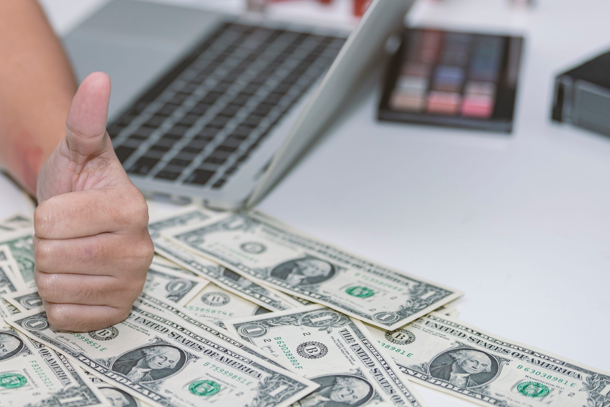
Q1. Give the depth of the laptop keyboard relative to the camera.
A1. The depth is 86.3 centimeters.

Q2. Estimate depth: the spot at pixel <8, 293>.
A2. 70.9 centimeters.

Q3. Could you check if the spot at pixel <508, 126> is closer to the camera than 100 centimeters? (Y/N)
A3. Y

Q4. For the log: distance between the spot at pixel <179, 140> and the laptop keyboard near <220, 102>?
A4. Approximately 6.4 centimeters.

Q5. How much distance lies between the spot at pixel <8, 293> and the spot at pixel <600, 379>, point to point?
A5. Straight line: 32.8 centimeters.

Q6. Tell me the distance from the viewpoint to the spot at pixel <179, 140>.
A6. Around 81.4 centimeters.

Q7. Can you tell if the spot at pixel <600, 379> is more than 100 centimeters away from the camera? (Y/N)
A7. N

